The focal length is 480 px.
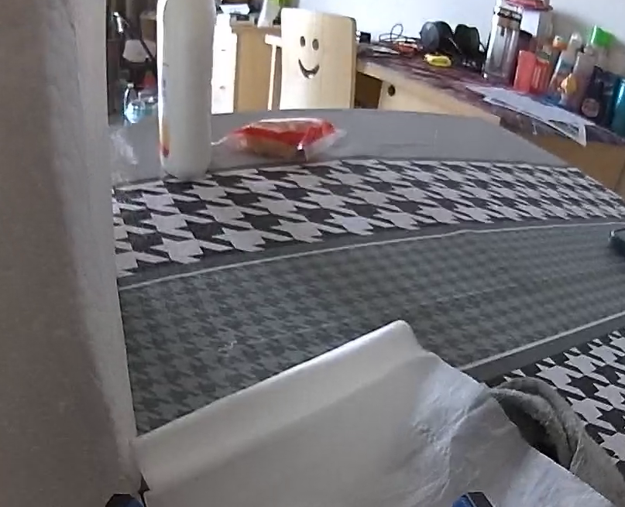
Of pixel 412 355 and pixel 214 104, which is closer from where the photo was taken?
pixel 412 355

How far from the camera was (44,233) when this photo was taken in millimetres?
73

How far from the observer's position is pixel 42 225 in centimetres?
7.2

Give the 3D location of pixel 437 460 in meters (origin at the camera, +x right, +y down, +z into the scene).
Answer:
(0.040, 0.063, 0.135)

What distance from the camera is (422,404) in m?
0.155

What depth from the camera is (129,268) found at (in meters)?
0.238

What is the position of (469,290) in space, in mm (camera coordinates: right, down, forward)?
(87, 18, 255)

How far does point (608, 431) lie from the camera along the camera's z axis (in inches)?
6.95

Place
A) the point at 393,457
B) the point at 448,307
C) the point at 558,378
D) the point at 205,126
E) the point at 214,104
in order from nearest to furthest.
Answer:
the point at 393,457 < the point at 558,378 < the point at 448,307 < the point at 205,126 < the point at 214,104

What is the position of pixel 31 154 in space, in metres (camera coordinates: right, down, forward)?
(-0.043, -0.018, 0.065)

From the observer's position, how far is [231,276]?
0.240 meters

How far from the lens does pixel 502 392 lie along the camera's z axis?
5.71 inches

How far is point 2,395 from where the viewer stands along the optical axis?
0.276 feet

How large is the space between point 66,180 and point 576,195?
1.647 feet

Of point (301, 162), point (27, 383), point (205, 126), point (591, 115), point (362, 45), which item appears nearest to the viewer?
point (27, 383)

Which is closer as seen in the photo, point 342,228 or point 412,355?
point 412,355

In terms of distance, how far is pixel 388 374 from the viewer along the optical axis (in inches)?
6.36

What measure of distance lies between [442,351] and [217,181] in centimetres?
20.7

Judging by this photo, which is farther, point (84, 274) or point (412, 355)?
point (412, 355)

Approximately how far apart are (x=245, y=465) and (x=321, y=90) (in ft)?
3.809

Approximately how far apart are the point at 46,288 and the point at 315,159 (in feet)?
1.093
